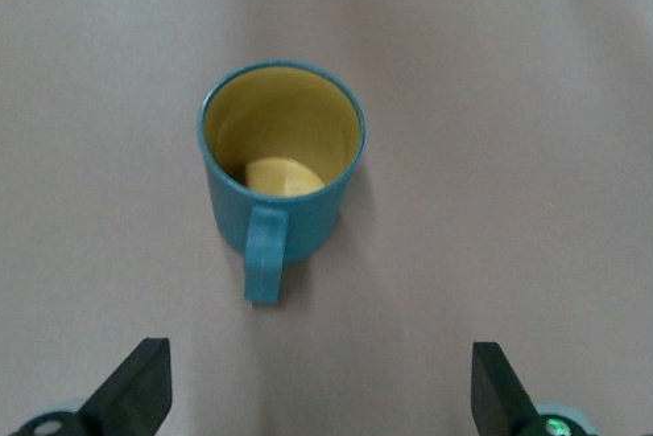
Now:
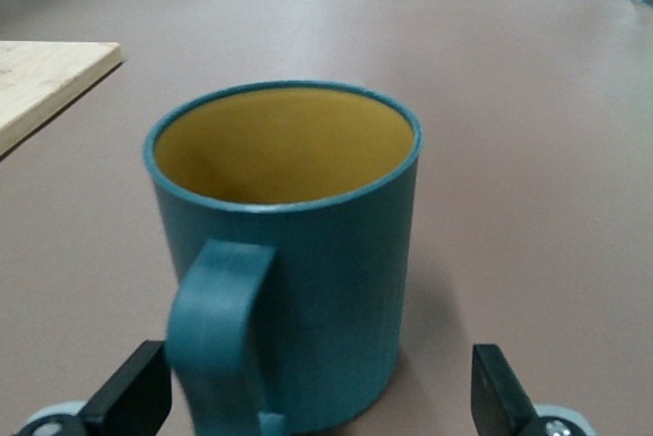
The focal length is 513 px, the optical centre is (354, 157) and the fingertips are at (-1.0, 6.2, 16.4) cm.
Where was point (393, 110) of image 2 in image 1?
[344, 93]
